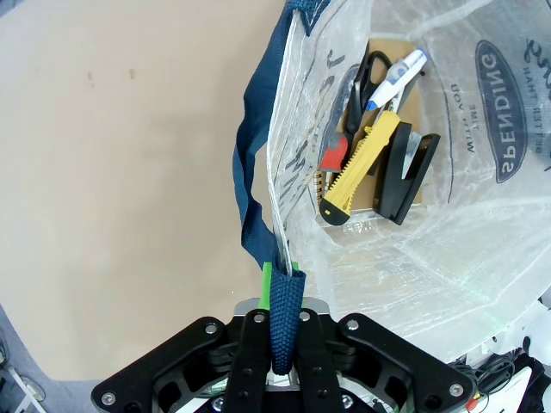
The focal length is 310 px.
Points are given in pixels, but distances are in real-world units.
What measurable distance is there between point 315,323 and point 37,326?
507 millimetres

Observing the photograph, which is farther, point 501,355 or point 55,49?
point 501,355

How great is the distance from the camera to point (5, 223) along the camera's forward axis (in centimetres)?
33.6

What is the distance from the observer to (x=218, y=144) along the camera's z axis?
34.7cm

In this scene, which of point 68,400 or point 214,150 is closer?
point 214,150

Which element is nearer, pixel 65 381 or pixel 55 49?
pixel 55 49

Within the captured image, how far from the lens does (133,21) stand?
29.9 cm

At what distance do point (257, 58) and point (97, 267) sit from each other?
1.093 ft

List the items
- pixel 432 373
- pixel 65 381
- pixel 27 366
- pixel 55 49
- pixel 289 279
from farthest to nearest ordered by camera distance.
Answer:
pixel 27 366, pixel 65 381, pixel 55 49, pixel 289 279, pixel 432 373

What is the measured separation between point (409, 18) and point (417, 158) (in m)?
0.176

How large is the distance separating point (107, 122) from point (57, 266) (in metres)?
0.215

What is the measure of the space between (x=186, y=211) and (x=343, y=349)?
0.293m

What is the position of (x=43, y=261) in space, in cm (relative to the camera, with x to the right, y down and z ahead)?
(-33.2, 7.3, 35.7)

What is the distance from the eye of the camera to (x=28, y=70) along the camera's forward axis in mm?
292

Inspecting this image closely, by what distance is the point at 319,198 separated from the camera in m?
0.342

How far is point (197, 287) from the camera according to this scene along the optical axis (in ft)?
1.270

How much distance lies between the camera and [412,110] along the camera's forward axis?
0.350 metres

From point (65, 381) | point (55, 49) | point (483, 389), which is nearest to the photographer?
point (55, 49)

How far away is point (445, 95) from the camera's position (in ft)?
1.037

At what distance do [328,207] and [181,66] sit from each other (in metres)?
0.231

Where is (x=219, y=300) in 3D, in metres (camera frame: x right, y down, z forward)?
(-0.072, 0.118, 0.394)

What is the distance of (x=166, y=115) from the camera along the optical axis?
1.092ft

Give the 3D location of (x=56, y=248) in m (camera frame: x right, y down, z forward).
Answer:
(-0.301, 0.052, 0.355)
